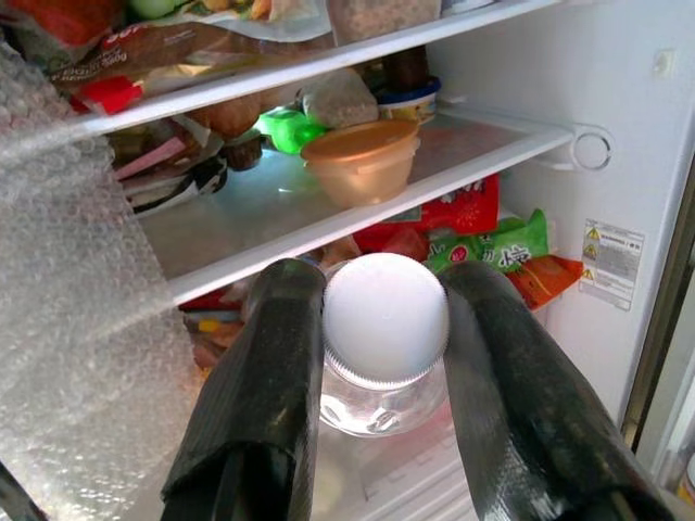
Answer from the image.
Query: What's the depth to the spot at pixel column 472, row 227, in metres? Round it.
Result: 0.54 metres.
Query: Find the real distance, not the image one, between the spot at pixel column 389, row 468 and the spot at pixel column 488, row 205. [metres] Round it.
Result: 0.43 metres.
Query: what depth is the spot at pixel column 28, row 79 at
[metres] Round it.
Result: 0.26 metres.
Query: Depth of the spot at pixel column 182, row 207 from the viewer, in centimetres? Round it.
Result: 57 centimetres.
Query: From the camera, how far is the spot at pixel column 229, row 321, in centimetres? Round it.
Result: 54 centimetres.
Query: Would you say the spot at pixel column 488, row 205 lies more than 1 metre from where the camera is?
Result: No.
